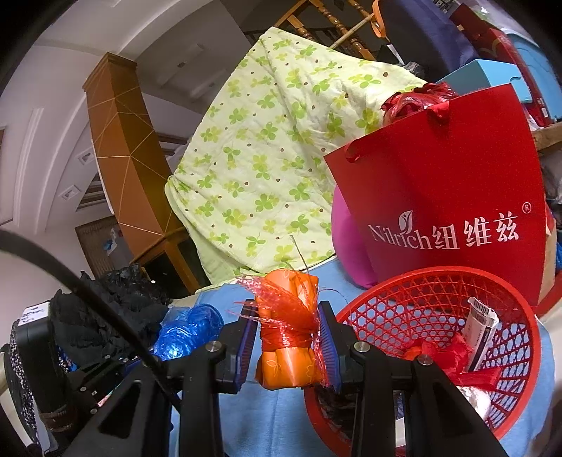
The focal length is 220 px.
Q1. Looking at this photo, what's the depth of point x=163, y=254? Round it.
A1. It's 47 inches away.

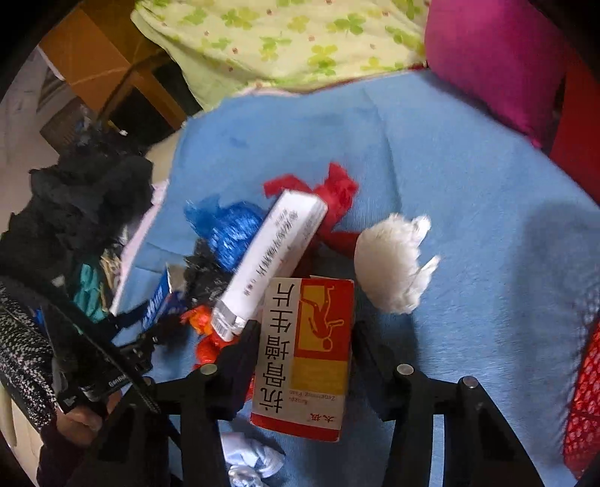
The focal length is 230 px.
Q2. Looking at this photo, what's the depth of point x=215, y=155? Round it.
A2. It's 18 inches away.

